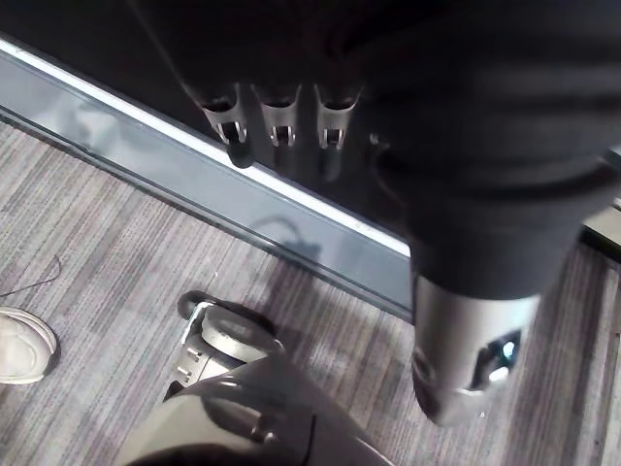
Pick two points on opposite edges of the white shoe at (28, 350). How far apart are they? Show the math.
Actual size ≈ 11.1 cm
Endpoints: (28, 314), (28, 382)
Size in pixels = 382 - 314 = 68 px
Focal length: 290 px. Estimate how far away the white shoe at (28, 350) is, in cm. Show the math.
Depth = focal length · actual size / size in pixels = 290 · 11.1 / 68 = 47.3 cm
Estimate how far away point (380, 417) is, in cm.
54.3
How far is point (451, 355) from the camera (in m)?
0.10
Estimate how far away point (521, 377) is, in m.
0.61
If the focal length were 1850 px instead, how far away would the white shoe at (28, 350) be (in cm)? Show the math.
Depth = focal length · actual size / size in pixels = 1850 · 11.1 / 68 = 302.0 cm
